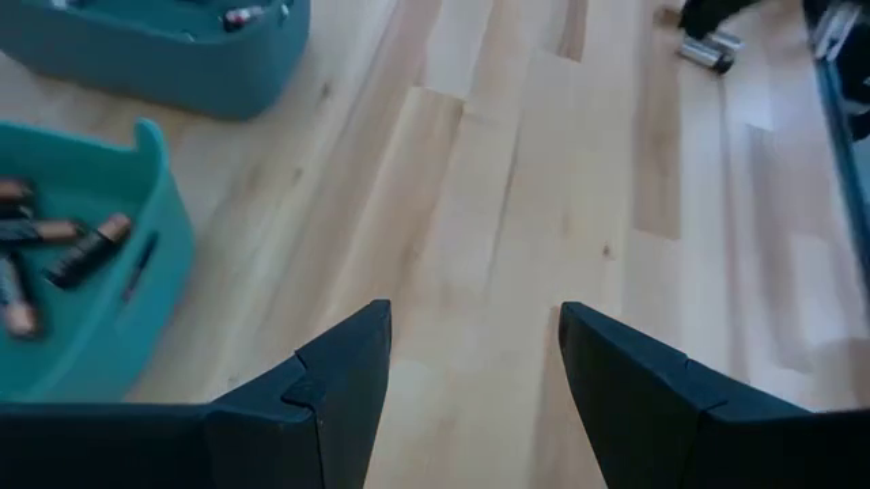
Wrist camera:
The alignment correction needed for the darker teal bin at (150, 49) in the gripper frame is 6.6 in left and 3.0 in up.
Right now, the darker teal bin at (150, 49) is 9.8 in from the gripper tips.
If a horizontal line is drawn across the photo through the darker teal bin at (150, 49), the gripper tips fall below it.
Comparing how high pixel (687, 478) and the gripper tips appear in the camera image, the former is lower.
